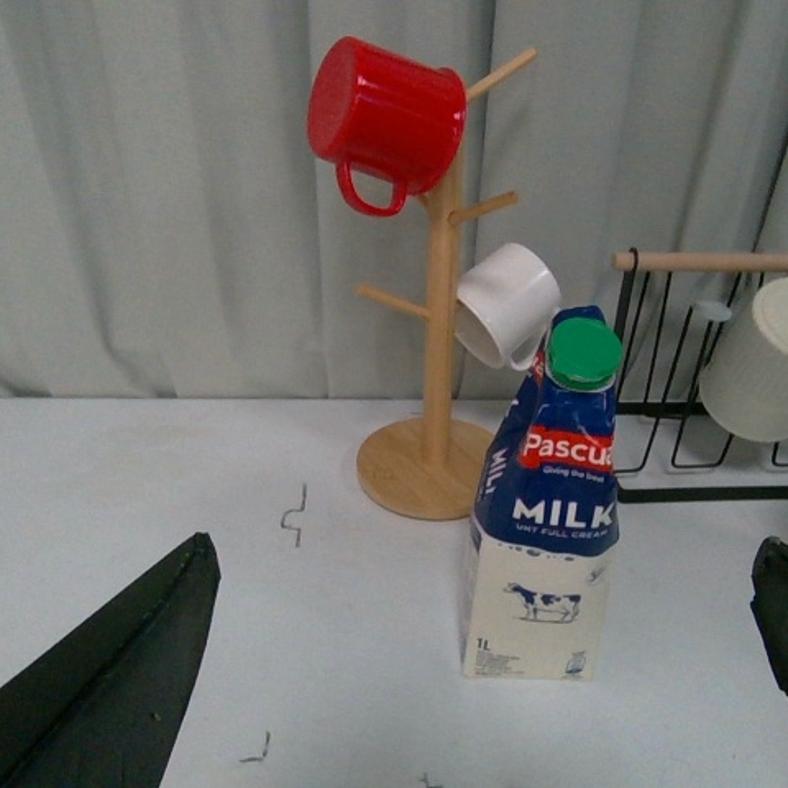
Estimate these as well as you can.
What do the fingertips have to move, sideways, up/down and forward/back, to reach the cup @ (386, 114)?

2.2 cm to the left, then 2.9 cm up, then 29.9 cm forward

What distance lies between the green cap and the tips of the gripper?

roughly 19.0 cm

Q: how far are the fingertips from the small white mug @ (787, 348)?

roughly 38.8 cm

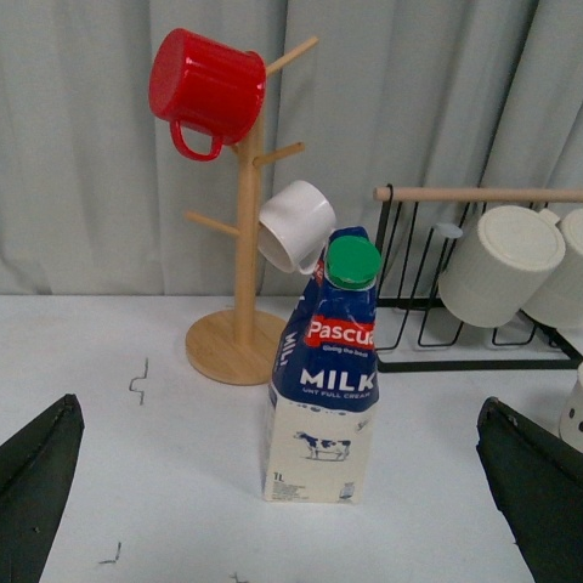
What do the fingertips have to move, sideways, up/down and forward/back, to reach the cup @ (207, 84)?

2.3 cm to the left, then 2.9 cm up, then 30.0 cm forward

What distance lies between the small white mug @ (503, 260) and the tips of the gripper?

roughly 38.8 cm

Q: how far are the fingertips from the green cap?

roughly 19.1 cm

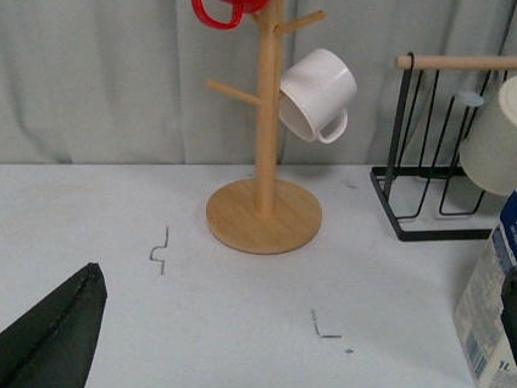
What distance lies between the cup @ (318, 86) and the tips of the gripper?

roughly 37.7 cm

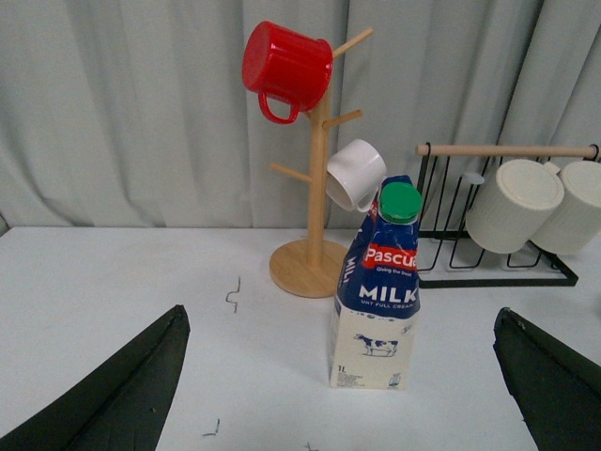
What distance lies between the cup @ (286, 65) and the tips of the gripper?

roughly 30.1 cm

